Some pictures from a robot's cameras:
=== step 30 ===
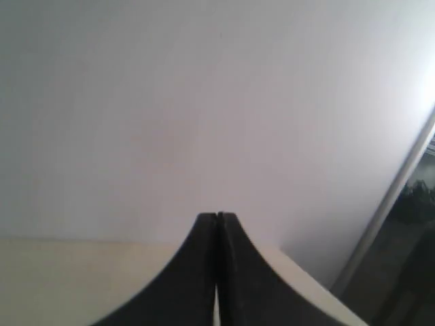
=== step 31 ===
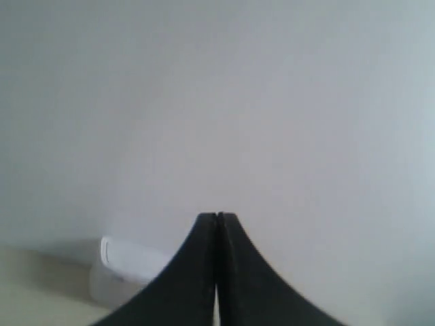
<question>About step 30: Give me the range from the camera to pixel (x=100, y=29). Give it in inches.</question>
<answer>21.1 inches.</answer>
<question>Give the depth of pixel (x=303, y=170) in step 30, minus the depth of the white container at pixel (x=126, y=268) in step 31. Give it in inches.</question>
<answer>16.7 inches.</answer>
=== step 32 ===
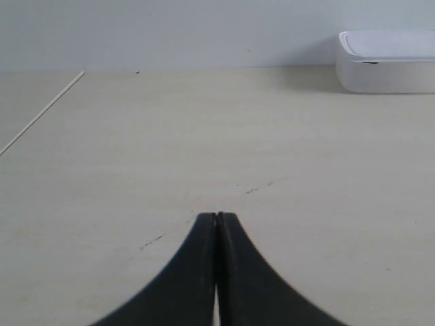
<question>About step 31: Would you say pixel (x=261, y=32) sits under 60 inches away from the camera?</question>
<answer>Yep.</answer>
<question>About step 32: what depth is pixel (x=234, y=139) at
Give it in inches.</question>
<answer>18.3 inches.</answer>
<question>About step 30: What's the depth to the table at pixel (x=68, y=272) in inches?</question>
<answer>23.3 inches.</answer>
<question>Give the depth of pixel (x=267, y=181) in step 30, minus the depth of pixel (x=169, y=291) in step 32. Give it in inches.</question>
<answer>34.5 inches.</answer>
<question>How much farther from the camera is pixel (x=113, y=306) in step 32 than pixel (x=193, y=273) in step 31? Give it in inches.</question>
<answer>8.0 inches.</answer>
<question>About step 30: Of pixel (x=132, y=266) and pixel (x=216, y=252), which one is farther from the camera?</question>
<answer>Pixel (x=132, y=266).</answer>
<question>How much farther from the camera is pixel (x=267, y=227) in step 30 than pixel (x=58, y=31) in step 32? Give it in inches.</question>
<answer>15.7 inches.</answer>
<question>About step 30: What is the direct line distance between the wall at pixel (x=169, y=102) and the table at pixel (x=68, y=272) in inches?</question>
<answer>14.1 inches.</answer>
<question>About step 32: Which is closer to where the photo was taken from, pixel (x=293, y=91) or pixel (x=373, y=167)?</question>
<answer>Pixel (x=373, y=167).</answer>
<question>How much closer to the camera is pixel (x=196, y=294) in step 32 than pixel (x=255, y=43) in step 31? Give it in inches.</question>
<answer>22.7 inches.</answer>
